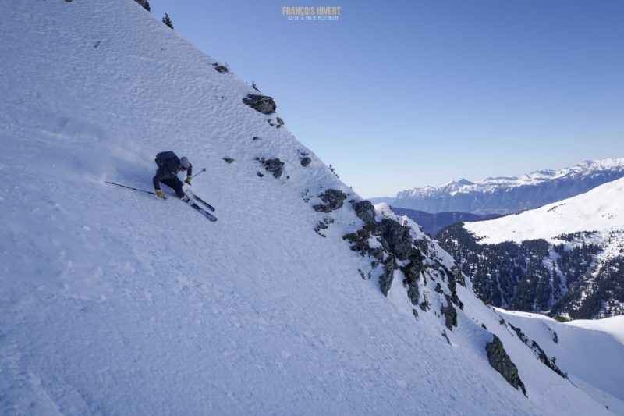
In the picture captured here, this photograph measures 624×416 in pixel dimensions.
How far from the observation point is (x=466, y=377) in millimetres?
16219

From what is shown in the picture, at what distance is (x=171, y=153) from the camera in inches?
590

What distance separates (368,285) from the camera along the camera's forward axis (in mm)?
18969

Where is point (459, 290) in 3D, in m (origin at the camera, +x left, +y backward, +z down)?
(-19.55, -38.25, 10.99)

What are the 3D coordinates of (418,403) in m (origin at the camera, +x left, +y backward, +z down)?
(-4.22, -11.41, 7.77)

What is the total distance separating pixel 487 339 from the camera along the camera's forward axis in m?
22.8

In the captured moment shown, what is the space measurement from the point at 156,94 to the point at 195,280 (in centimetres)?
1818

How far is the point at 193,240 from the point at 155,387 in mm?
7400

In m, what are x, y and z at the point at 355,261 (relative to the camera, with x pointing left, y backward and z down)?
(-3.05, -20.30, 3.74)

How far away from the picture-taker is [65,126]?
49.0 ft

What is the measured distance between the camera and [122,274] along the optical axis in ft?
30.0

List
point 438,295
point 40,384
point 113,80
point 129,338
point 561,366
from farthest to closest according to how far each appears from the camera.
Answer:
point 561,366, point 438,295, point 113,80, point 129,338, point 40,384

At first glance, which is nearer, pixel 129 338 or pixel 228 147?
pixel 129 338

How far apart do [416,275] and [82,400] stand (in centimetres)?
2168

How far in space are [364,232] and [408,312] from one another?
647cm

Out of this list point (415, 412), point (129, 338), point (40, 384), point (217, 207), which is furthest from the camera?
point (217, 207)

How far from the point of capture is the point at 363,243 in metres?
21.7

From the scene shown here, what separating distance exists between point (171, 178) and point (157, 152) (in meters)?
4.02

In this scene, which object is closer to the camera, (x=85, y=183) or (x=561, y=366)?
(x=85, y=183)

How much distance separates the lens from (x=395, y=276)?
2153cm

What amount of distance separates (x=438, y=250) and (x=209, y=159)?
196 feet

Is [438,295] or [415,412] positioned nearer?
[415,412]

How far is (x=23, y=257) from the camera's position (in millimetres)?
7602
